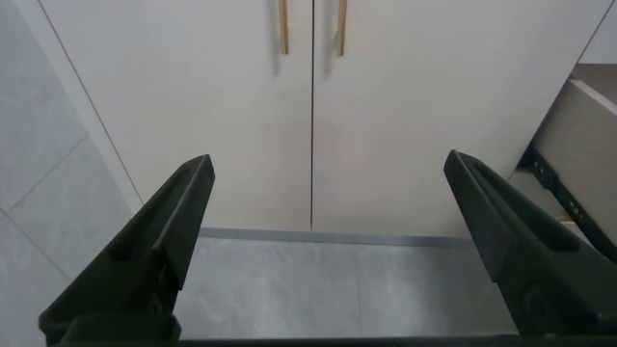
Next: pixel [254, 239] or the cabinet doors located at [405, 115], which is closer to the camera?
The closer one is the cabinet doors located at [405, 115].
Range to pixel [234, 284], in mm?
That's 755 millimeters.
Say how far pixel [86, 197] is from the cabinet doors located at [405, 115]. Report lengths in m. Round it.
They're about 0.59 meters apart.
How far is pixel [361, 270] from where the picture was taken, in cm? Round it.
Pixel [361, 270] sits about 78 centimeters away.
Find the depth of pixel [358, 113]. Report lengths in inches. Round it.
20 inches or so.
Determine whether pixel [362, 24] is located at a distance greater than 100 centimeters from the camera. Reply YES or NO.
NO.
